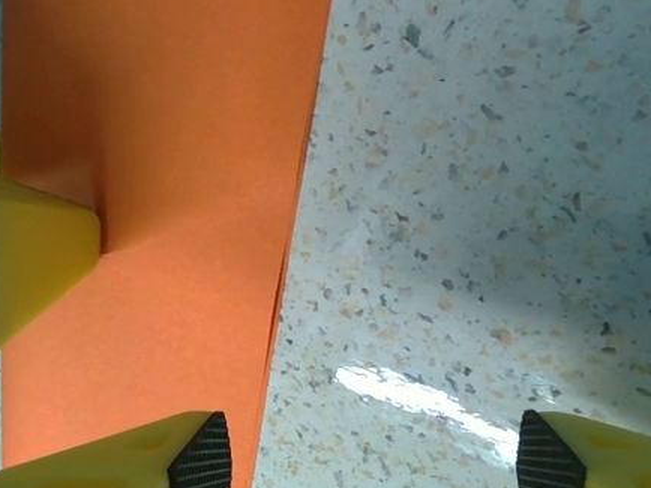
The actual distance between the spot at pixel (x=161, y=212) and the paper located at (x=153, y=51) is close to 40mm.
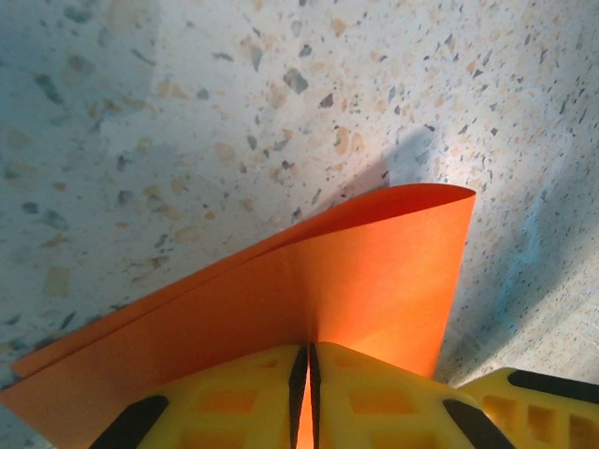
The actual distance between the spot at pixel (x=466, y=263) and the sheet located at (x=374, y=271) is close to 48mm.
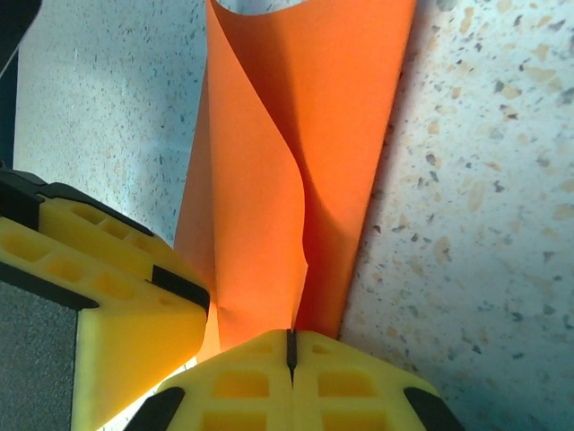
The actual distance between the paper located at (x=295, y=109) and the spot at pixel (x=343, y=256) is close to 43mm.
